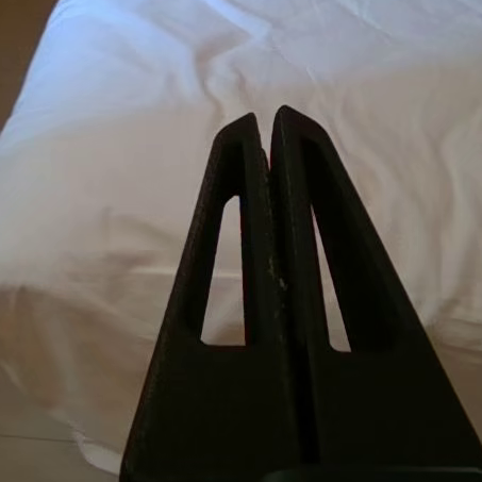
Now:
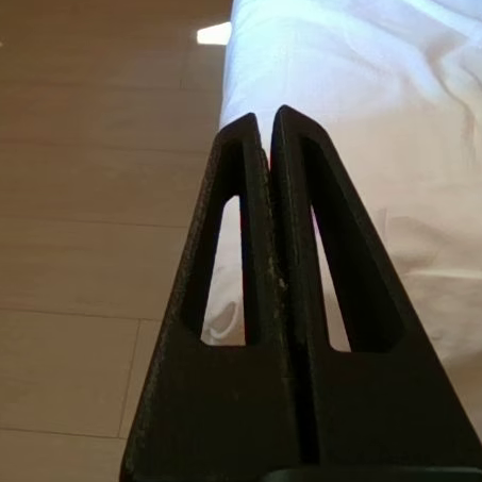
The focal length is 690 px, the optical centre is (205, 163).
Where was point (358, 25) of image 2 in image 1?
[144, 24]
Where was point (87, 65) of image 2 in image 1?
[0, 64]
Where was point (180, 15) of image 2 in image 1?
hidden
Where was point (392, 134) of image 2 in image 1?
[138, 132]
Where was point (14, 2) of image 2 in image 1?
out of view
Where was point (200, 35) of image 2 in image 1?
hidden
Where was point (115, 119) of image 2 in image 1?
hidden
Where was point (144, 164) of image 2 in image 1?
hidden
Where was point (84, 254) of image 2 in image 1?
out of view
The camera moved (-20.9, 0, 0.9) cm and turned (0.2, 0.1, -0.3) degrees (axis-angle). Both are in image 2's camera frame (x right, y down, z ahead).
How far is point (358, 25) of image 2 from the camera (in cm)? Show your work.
In image 1: (144, 24)
Lens distortion: small
Without the rotation = (144, 24) rotated by (-0.2, -0.1, 0.3) degrees = (144, 26)
Disparity in x = 144 - 358 = -214 px
Pixels from centre = 144 - 205 = -61 px
Depth = (focal length · move right - pixels from centre · move ahead) / disparity = (690 · (-20.9) - (-61) · 0.9) / (-214) = (-14421 - (-54.9)) / (-214) = -14366.1 / (-214) = 67.1 cm
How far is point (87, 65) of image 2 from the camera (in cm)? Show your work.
In image 1: (0, 64)
Lens distortion: small
Without the rotation = (0, 64) rotated by (-0.2, -0.1, 0.3) degrees = (-1, 65)
Disparity in x = -1 - 87 = -88 px
Pixels from centre = -1 - 205 = -206 px
Depth = (focal length · move right - pixels from centre · move ahead) / disparity = (690 · (-20.9) - (-206) · 0.9) / (-88) = (-14421 - (-185.4)) / (-88) = -14235.6 / (-88) = 161.8 cm
